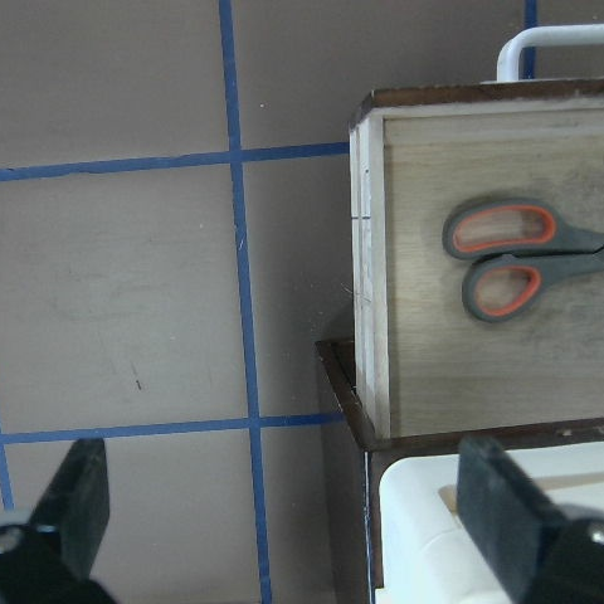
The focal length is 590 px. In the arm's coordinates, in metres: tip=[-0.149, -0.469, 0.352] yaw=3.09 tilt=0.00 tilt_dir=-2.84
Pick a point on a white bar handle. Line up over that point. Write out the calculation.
White bar handle: at (603, 32)
Spot straight below the gripper: (262, 262)
Gap right in the image ≈ 0.193 m
Gap up in the image ≈ 0.149 m
Image right, in the arm's axes = (cos(yaw), sin(yaw)) = (cos(3.09), sin(3.09)) = (-0.999, 0.052)
Image up, in the arm's axes = (-sin(yaw), cos(yaw)) = (-0.052, -0.999)
Move = gap right · image right + gap up · image up = 0.193 · (-0.999, 0.052) + 0.149 · (-0.052, -0.999) = (-0.201, -0.139) m
Goal = tip + move = (-0.149, -0.469) + (-0.201, -0.139) = (-0.350, -0.608) m
Distance to move = √((-0.201)² + (-0.139)²) = 0.244 m
Lined up already (within 0.02 m)? 0.244 ≥ 0.02, so no
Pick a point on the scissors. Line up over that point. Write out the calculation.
Scissors: at (525, 248)
Spot straight below the gripper: (262, 262)
Gap right in the image ≈ 0.163 m
Gap up in the image ≈ 0.024 m
Image right, in the arm's axes = (cos(yaw), sin(yaw)) = (cos(3.09), sin(3.09)) = (-0.999, 0.052)
Image up, in the arm's axes = (-sin(yaw), cos(yaw)) = (-0.052, -0.999)
Move = gap right · image right + gap up · image up = 0.163 · (-0.999, 0.052) + 0.024 · (-0.052, -0.999) = (-0.164, -0.016) m
Goal = tip + move = (-0.149, -0.469) + (-0.164, -0.016) = (-0.313, -0.485) m
Distance to move = √((-0.164)² + (-0.016)²) = 0.165 m
Lined up already (within 0.02 m)? 0.165 ≥ 0.02, so no
